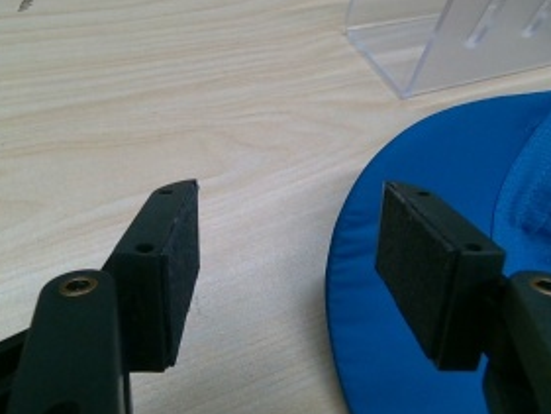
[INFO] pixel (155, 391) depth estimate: 13.2 centimeters
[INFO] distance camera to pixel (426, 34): 27.4 centimeters
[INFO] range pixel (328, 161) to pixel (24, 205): 13.1 centimeters
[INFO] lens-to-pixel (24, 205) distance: 16.5 centimeters
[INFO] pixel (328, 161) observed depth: 20.1 centimeters
